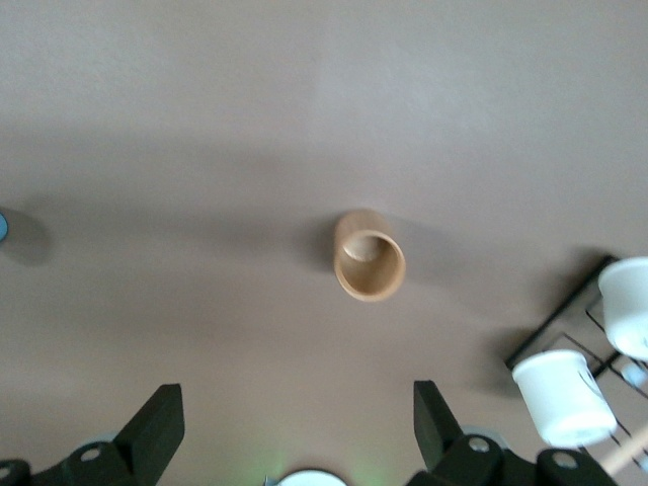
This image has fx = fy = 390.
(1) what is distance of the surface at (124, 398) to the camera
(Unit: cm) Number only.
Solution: 66.2
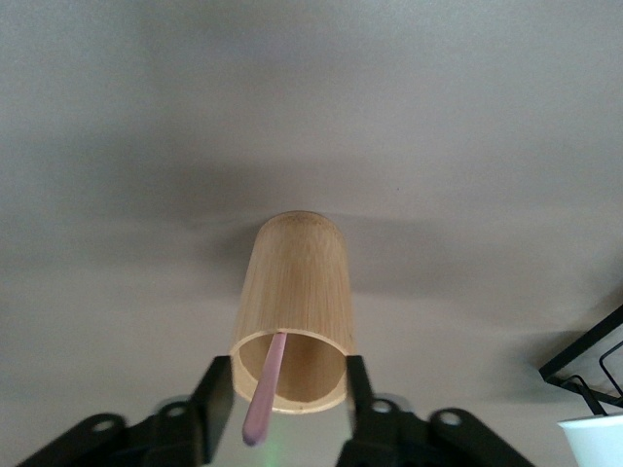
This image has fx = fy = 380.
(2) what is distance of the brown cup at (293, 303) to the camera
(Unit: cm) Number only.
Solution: 21.9
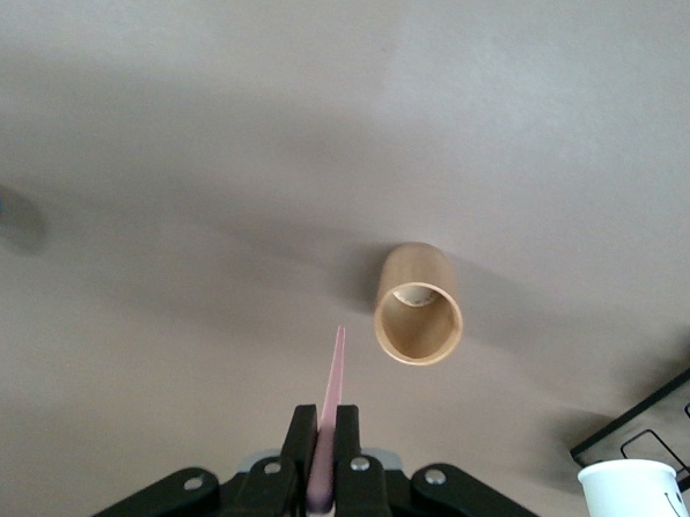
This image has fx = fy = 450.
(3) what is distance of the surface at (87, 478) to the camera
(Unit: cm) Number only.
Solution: 70.3
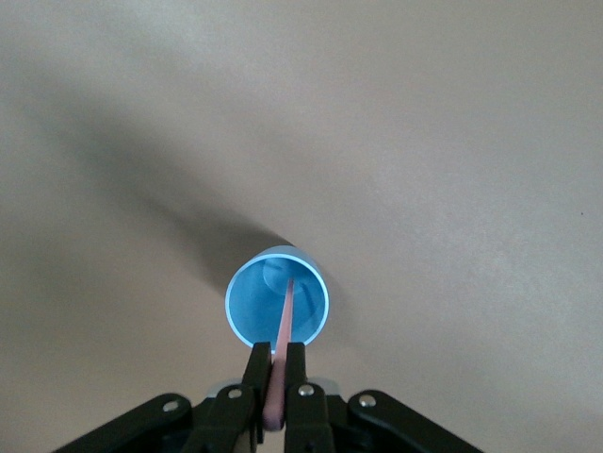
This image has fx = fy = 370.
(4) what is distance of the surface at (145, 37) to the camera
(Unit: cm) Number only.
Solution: 35.3
